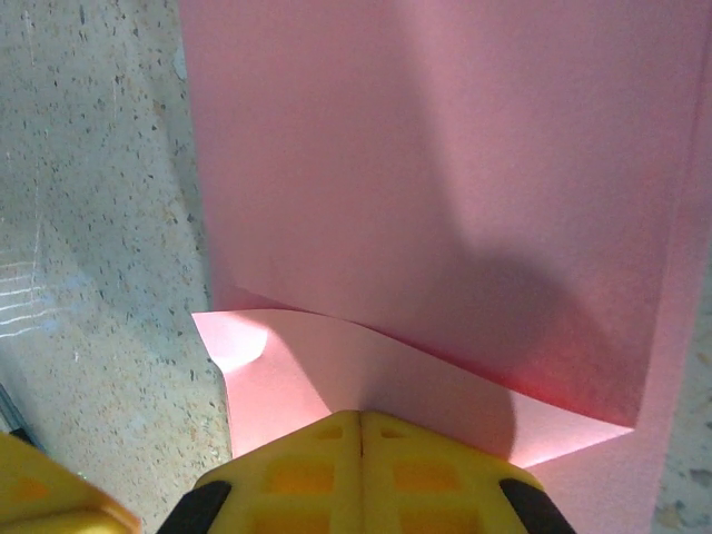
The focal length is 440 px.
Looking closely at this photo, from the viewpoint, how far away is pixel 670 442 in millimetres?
56

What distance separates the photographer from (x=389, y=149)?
76mm

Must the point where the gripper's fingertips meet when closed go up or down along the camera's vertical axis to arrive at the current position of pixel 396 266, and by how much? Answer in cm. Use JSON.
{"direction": "up", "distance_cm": 3.6}

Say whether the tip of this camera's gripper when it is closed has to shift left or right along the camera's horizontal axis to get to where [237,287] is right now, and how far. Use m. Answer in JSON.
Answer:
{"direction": "left", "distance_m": 0.033}

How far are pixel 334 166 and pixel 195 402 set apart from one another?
0.337 feet

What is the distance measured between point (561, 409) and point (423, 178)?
0.137 feet

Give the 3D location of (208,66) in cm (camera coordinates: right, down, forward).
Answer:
(-3.6, -5.0, 10.4)

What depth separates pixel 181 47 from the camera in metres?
0.110

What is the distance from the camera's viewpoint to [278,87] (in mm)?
90

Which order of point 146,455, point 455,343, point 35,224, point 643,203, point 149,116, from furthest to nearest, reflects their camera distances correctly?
1. point 35,224
2. point 146,455
3. point 149,116
4. point 455,343
5. point 643,203

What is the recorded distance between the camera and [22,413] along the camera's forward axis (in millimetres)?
380

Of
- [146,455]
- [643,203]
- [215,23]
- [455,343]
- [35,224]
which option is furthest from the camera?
[35,224]

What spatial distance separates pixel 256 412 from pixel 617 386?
0.297ft

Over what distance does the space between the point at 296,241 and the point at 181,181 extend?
4.9cm

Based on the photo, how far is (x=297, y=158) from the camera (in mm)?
91

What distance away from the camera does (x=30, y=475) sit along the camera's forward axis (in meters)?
0.076

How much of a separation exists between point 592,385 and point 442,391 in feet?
0.084

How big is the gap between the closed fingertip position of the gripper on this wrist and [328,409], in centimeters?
1.1

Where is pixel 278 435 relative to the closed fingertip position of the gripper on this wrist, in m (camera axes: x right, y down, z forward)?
(-0.022, 0.009, 0.022)

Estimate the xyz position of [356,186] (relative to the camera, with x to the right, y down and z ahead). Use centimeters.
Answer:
(0.0, -1.6, 8.2)

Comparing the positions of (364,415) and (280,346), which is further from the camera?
(280,346)

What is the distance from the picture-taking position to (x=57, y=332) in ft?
0.811

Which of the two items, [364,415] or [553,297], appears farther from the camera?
[364,415]

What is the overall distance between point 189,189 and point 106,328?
106 millimetres

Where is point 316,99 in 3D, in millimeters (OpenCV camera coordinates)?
(-8, -33, 84)

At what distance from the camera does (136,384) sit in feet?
0.590
